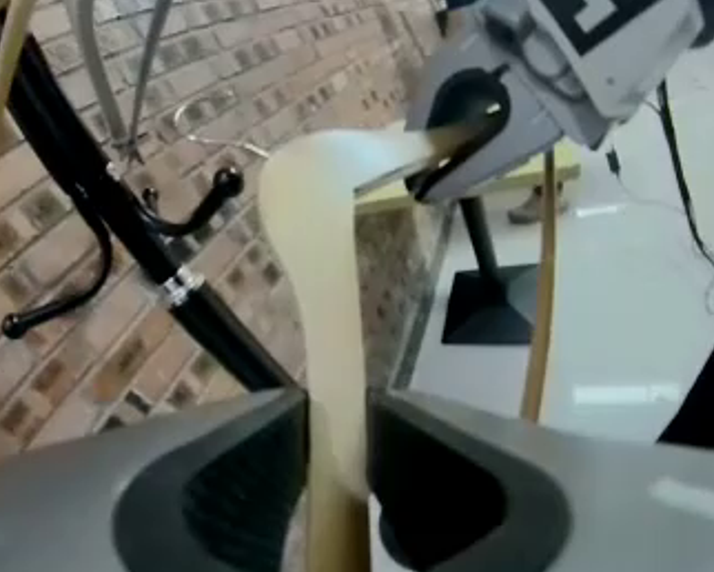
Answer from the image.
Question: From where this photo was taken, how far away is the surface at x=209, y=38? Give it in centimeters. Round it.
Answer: Close to 53 cm.

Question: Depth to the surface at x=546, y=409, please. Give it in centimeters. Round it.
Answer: About 102 cm from the camera.

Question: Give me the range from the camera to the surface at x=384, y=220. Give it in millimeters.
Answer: About 1141 mm.

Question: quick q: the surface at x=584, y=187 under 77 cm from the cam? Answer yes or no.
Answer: no

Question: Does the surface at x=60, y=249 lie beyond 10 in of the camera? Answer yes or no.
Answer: yes

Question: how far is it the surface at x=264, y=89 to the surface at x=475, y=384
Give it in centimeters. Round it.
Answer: About 111 cm, straight-line.

